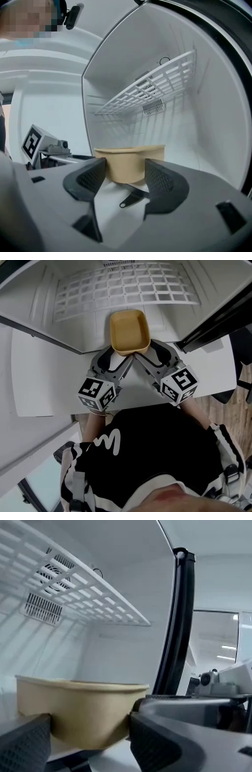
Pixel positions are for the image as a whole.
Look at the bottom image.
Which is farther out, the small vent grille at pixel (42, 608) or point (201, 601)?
point (201, 601)

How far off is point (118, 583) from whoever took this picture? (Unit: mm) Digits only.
396

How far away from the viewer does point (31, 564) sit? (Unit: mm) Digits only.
134

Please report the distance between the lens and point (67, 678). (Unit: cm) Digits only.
33.9

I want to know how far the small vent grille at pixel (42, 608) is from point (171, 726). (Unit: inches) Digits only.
12.3

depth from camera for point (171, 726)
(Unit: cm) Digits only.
6.9

